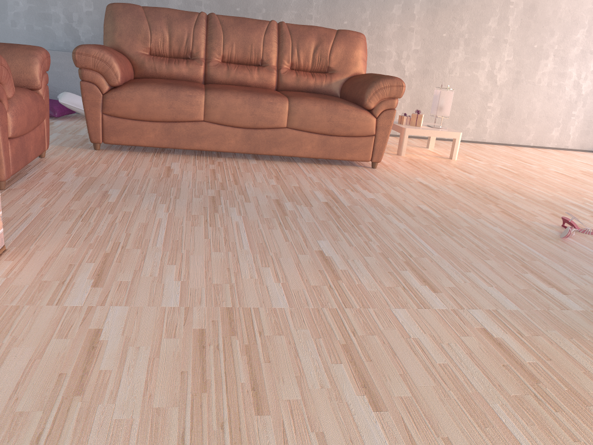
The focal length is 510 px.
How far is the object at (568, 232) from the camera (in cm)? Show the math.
Endpoints: (573, 226), (562, 238)
Physical size ≈ 8.2 cm
Apparent size = sqrt((573 - 562)^2 + (238 - 226)^2) = 16 px
Distance from the camera = focal length * physical size / apparent size = 510 * 8.2 / 16 = 261.4 cm
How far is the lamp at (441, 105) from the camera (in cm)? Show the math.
Endpoints: (445, 88), (438, 128)
Physical size ≈ 36.3 cm
Apparent size = sqrt((445 - 438)^2 + (128 - 88)^2) = 41 px
Distance from the camera = focal length * physical size / apparent size = 510 * 36.3 / 41 = 451.5 cm
